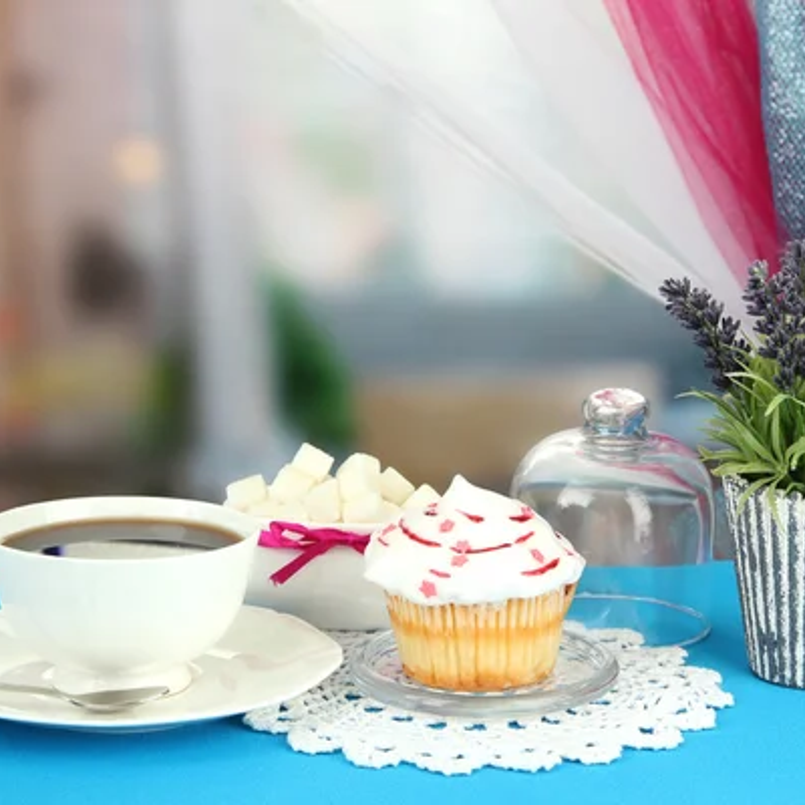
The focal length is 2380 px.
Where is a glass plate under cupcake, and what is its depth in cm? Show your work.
Position in the image: (512, 703)
Edge pixels: (353, 681), (614, 683)
Size in pixels = sqrt((614 - 353)^2 + (683 - 681)^2) = 261 px
Actual size ≈ 8.9 cm
Depth = focal length * actual size / size in pixels = 2380 * 8.9 / 261 = 81.2 cm
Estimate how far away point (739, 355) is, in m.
0.84
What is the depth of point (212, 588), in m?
0.78
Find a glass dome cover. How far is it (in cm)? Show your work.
Position in the image: (628, 518)
Edge pixels: (584, 401), (681, 645)
Size in pixels = sqrt((681 - 584)^2 + (645 - 401)^2) = 263 px
Actual size ≈ 10.3 cm
Depth = focal length * actual size / size in pixels = 2380 * 10.3 / 263 = 93.2 cm
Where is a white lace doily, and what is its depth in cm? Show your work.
Position in the image: (506, 741)
Edge pixels: (248, 725), (731, 701)
Size in pixels = sqrt((731 - 248)^2 + (725 - 701)^2) = 484 px
Actual size ≈ 15.9 cm
Depth = focal length * actual size / size in pixels = 2380 * 15.9 / 484 = 78.2 cm
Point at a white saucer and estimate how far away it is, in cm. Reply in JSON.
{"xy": [214, 691], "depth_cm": 79.2}
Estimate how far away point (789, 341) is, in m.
0.82
